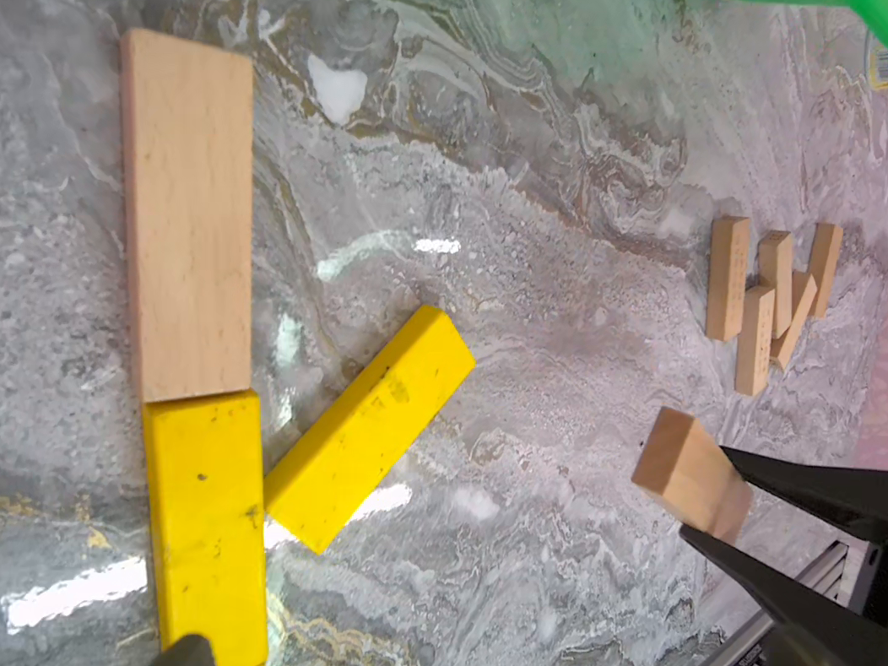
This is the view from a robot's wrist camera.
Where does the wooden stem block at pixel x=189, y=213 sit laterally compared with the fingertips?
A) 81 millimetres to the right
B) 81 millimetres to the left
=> B)
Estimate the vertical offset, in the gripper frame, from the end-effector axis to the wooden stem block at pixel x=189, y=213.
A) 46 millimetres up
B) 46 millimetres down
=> A)
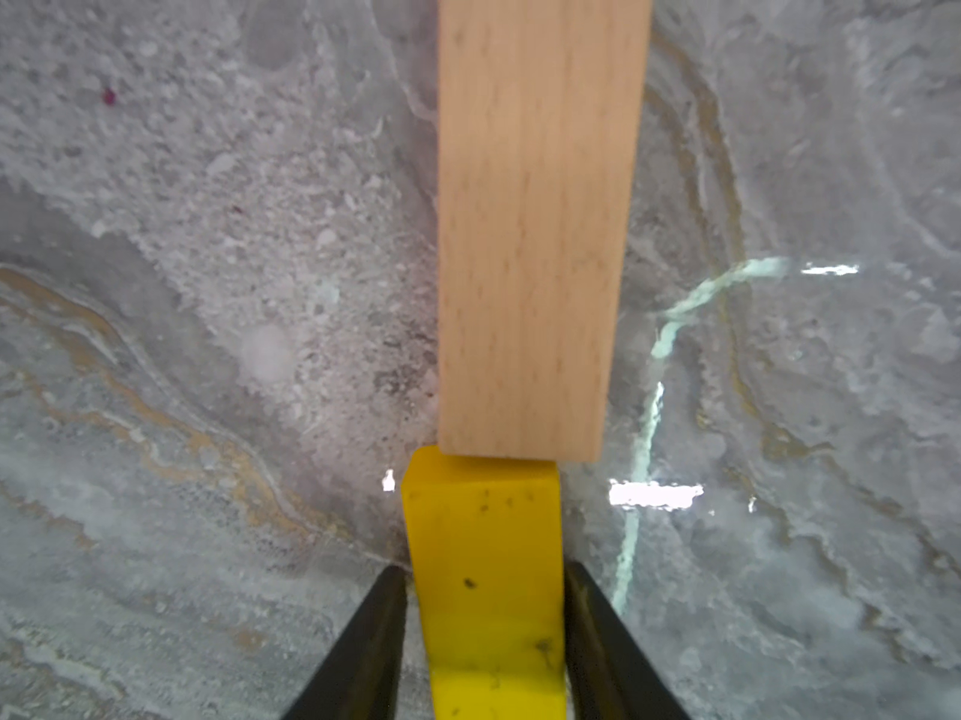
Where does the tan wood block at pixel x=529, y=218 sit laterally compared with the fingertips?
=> 7 millimetres to the right
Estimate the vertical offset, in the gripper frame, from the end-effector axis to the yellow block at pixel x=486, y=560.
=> 19 millimetres up
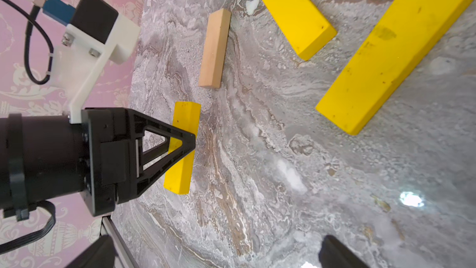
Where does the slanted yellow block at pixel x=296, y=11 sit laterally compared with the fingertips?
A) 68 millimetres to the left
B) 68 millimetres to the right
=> B)
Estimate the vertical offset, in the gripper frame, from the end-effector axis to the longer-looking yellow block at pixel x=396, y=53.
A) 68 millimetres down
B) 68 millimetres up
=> B)
